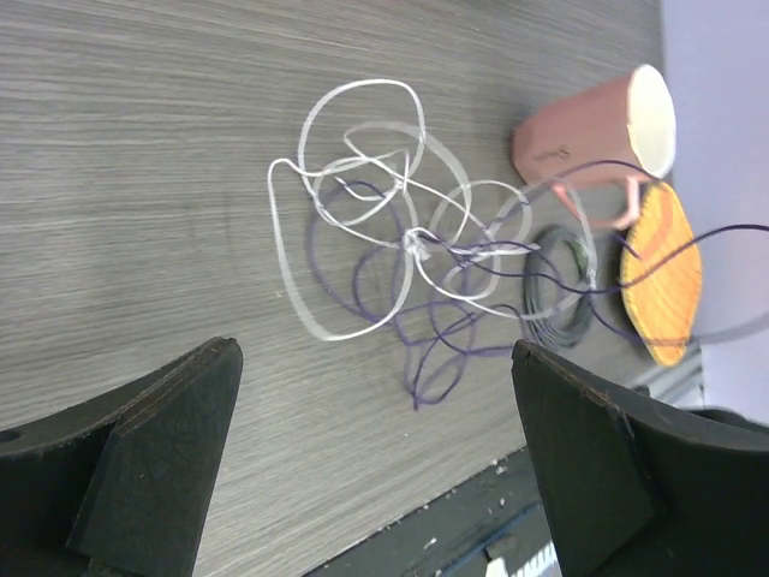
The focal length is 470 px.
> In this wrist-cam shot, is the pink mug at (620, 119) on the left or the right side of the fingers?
right
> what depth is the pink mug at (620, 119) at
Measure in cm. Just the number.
33.4
